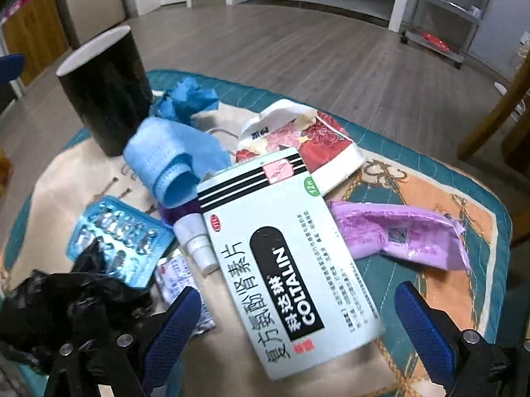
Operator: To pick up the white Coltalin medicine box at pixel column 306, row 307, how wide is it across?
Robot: The real width of the white Coltalin medicine box at pixel column 306, row 307 is roughly 6.9 centimeters.
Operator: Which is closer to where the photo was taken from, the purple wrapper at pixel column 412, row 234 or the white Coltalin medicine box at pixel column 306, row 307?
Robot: Comparing the purple wrapper at pixel column 412, row 234 and the white Coltalin medicine box at pixel column 306, row 307, the smaller distance from the camera belongs to the white Coltalin medicine box.
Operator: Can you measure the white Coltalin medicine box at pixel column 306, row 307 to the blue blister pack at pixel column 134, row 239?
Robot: The distance of the white Coltalin medicine box at pixel column 306, row 307 from the blue blister pack at pixel column 134, row 239 is about 13.2 centimeters.
